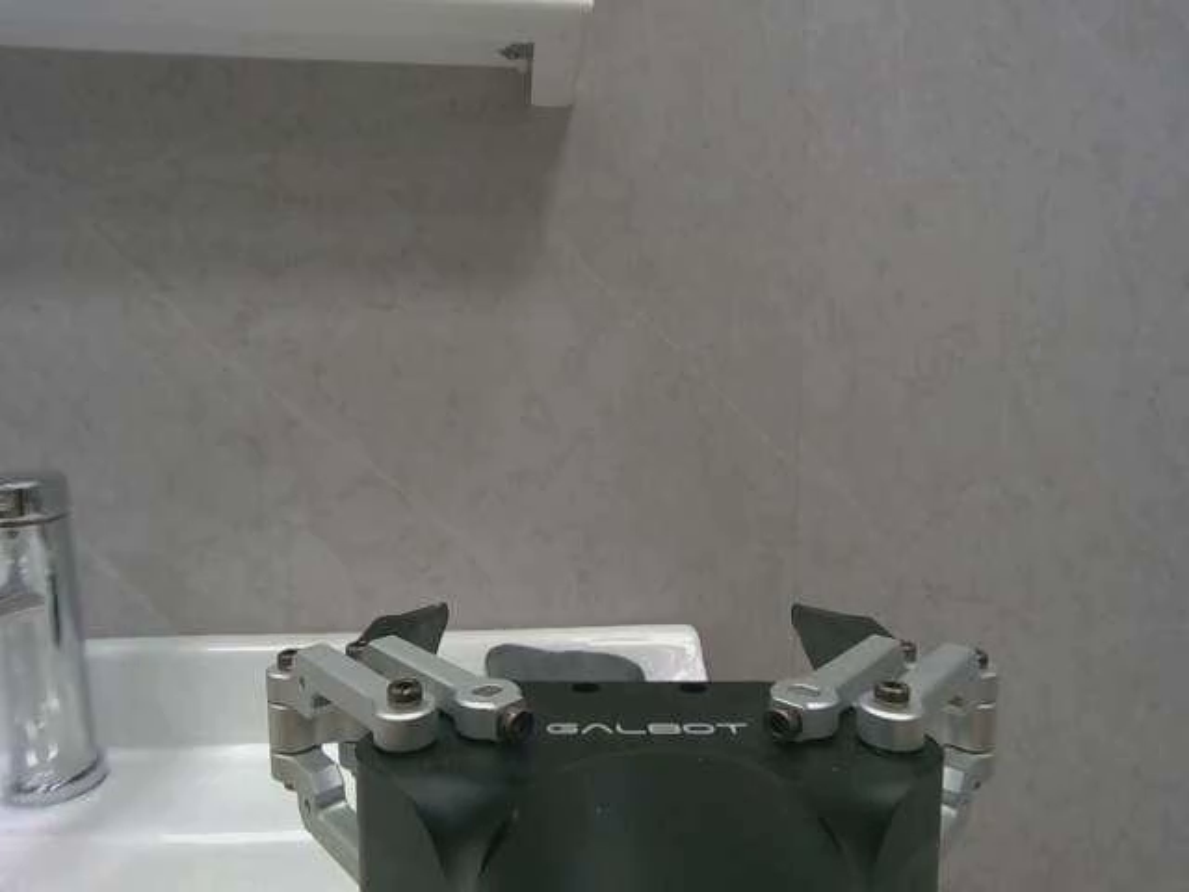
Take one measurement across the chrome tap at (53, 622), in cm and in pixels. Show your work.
Real size ~ 19.3 cm
Edges: (53, 474), (53, 803)
Size in pixels = 803 - 474 = 329 px
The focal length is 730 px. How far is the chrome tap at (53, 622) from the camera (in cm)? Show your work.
Depth = focal length * real size / size in pixels = 730 * 19.3 / 329 = 42.8 cm
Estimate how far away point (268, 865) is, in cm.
39.7
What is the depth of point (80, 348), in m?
0.481
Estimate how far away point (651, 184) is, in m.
0.504
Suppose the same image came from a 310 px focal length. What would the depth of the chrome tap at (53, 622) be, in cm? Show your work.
Depth = focal length * real size / size in pixels = 310 * 19.3 / 329 = 18.2 cm
